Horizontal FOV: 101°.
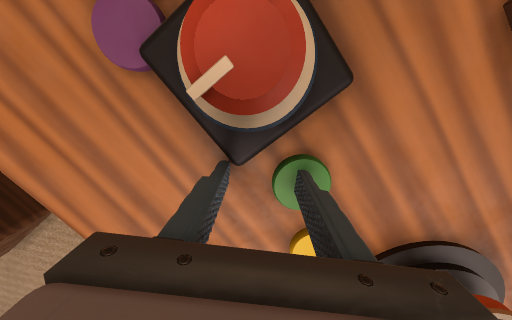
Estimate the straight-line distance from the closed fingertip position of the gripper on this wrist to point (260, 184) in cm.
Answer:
1.8

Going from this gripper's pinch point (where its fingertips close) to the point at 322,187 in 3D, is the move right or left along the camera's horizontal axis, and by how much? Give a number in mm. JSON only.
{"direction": "right", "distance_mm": 60}

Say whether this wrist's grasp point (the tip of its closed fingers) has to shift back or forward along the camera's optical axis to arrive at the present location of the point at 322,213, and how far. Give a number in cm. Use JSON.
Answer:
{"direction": "back", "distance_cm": 8.0}

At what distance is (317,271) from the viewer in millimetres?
69

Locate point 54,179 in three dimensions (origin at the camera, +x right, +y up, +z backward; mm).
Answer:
(-213, -21, -222)

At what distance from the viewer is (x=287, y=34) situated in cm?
10.3

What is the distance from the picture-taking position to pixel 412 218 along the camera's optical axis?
23.5 centimetres

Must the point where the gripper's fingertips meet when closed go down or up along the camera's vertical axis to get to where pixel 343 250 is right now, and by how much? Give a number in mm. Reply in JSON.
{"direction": "down", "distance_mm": 26}

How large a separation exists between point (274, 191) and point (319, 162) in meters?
0.053

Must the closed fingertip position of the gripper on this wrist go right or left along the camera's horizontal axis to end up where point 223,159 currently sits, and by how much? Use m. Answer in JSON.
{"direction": "left", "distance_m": 0.040}

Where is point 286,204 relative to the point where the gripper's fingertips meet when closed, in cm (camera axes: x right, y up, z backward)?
(2.5, -3.0, -1.0)

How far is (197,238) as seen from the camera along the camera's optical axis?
99mm

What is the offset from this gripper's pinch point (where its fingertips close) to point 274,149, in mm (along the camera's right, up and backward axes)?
(12, 27, -3)

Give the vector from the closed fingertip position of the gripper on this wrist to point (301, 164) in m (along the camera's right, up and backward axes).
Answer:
(0.037, 0.012, 0.004)

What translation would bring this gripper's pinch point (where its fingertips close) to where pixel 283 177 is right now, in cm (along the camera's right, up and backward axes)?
(2.0, -0.1, 0.0)

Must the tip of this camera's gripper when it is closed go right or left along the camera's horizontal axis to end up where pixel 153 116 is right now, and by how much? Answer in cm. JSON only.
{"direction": "left", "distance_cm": 10.4}

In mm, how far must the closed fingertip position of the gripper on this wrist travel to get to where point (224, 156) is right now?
44

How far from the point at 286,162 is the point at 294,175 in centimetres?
1.5

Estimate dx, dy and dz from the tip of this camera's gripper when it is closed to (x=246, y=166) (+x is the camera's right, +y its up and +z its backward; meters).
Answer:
(-0.016, 0.010, -0.009)

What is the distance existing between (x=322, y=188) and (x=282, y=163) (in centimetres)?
4.8
